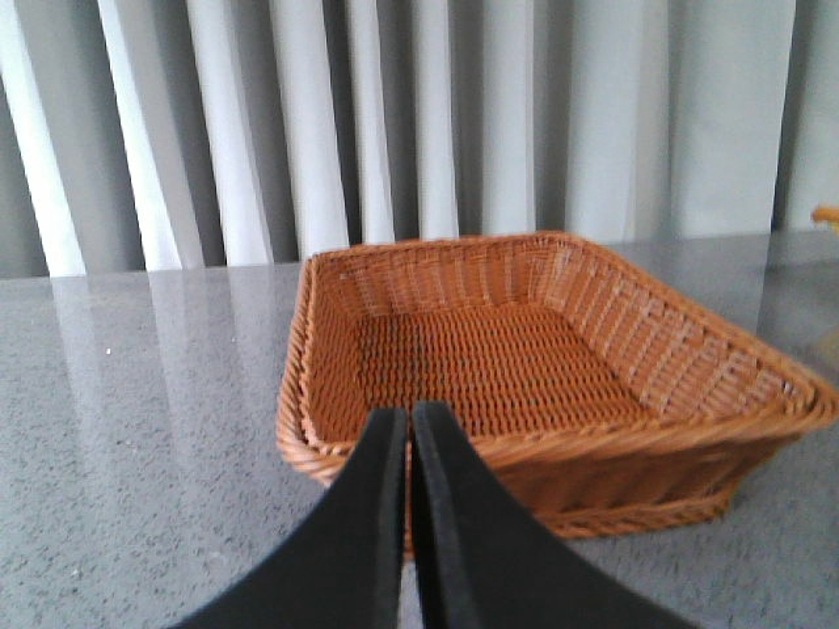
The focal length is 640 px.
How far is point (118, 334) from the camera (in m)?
0.56
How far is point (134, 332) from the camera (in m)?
0.57
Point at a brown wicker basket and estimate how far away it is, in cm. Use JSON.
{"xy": [619, 405], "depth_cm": 38.4}
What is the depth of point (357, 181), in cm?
76.9
